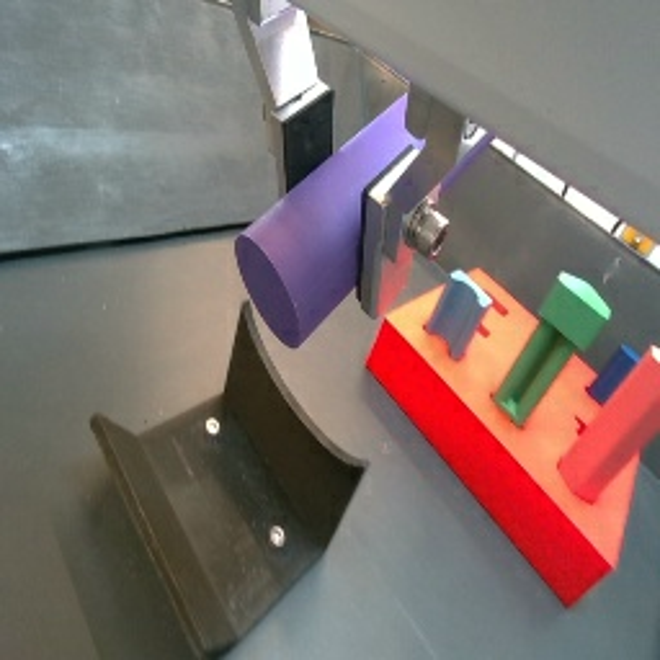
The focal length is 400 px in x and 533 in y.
1. Between the spot at pixel (253,189) and the spot at pixel (398,210), what's the distance?
[A] 41.4 cm
[B] 85.7 cm
A
2. Out of the peg located at (315,233) and the dark fixture located at (233,491), which one is the farther away?
[A] the peg
[B] the dark fixture
B
3. For this image, determine the depth of the spot at pixel (153,578).
[A] 22.6 cm
[B] 10.3 cm
A
4. what's the gap in depth from the spot at pixel (447,516) to the spot at pixel (612,344)
[A] 9.2 cm
[B] 17.5 cm
[C] 4.8 cm
B
5. From this vantage point, how far off is the spot at pixel (398,210)?
[A] 6.0 cm
[B] 11.2 cm
B
6. How much is the distance from the spot at pixel (223,571) to the peg located at (315,233)?
[A] 11.0 cm
[B] 18.1 cm
B
7. Depth check: is the spot at pixel (253,189) in front of the spot at pixel (223,571) from the camera's point of view?
[A] Yes
[B] No
B
8. distance camera the spot at pixel (581,210)
[A] 26.0 cm
[B] 52.9 cm
B
